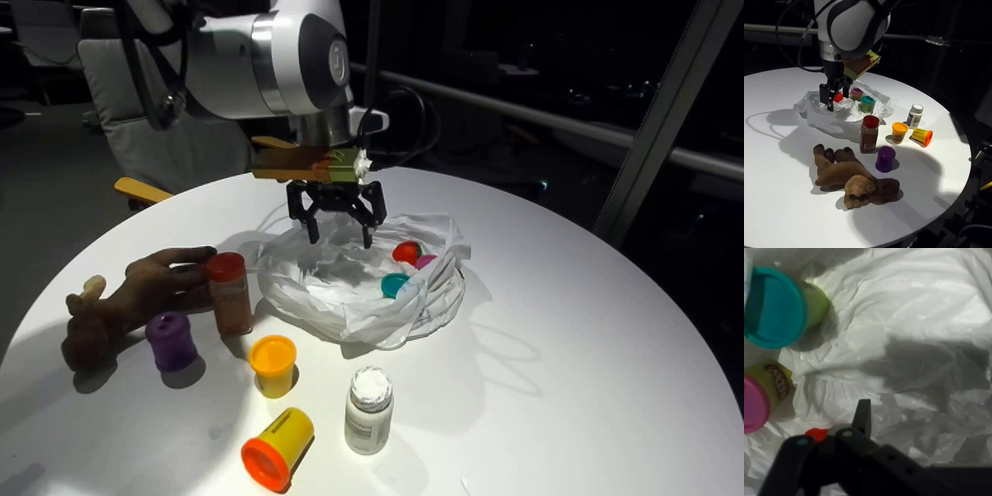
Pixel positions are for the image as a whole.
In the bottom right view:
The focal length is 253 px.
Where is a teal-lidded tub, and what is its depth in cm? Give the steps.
Pixel: (779, 308)
Opposite edges: (777, 348), (793, 279)
Size in the image = sqrt((793 - 777)^2 + (348 - 279)^2) = 71 px
Actual size ≈ 4.4 cm
Distance from the camera = focal length * actual size / size in the image = 253 * 4.4 / 71 = 15.7 cm
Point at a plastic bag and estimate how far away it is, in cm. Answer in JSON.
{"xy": [911, 309], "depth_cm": 19.0}
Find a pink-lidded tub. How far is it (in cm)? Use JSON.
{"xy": [754, 396], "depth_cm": 18.1}
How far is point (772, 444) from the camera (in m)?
0.23
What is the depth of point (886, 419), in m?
0.22
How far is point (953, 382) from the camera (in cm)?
19.8
